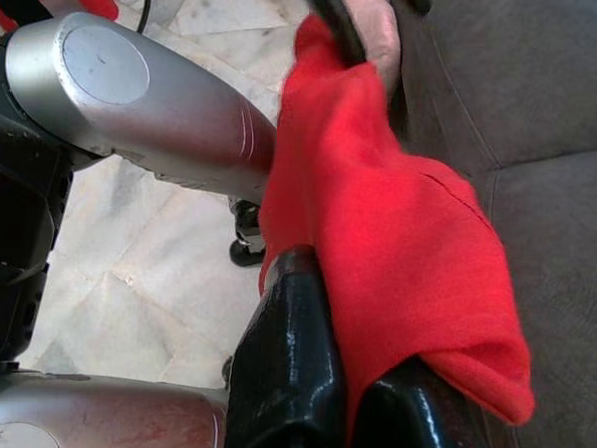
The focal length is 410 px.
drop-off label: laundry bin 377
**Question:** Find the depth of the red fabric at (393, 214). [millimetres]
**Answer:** About 76 mm from the camera.

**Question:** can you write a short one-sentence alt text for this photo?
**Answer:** a black gripper holds something red and soft beside grey upholstered seating, with silver and black robot parts on the left.

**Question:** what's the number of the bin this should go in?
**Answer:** bin 377

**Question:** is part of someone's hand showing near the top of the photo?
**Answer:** yes, part of a hand

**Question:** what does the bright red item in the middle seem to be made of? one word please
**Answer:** fabric

